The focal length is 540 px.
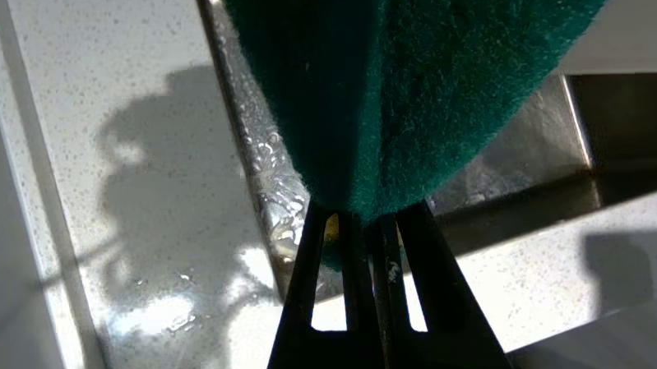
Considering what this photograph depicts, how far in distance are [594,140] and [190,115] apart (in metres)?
0.505

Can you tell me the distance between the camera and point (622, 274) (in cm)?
45.4

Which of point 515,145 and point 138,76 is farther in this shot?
point 515,145

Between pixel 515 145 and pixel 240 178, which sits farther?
pixel 515 145

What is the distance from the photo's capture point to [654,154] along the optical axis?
0.580 metres

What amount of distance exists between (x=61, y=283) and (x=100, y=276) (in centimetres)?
5.2

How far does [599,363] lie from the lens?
2.881 feet

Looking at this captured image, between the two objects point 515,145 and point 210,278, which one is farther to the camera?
point 515,145

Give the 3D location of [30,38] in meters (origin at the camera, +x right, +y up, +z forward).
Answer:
(-0.208, 0.102, 0.370)

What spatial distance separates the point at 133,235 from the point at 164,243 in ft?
0.073

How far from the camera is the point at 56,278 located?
0.396 m

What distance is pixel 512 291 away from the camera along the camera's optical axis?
437mm

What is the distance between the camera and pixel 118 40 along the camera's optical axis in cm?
38.3

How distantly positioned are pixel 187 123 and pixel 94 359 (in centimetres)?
20.2

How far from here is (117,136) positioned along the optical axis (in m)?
0.377

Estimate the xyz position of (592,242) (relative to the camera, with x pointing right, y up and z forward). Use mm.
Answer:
(221, -49, 451)

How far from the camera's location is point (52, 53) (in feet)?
1.221

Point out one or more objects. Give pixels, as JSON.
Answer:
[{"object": "green scrub sponge", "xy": [418, 34]}]
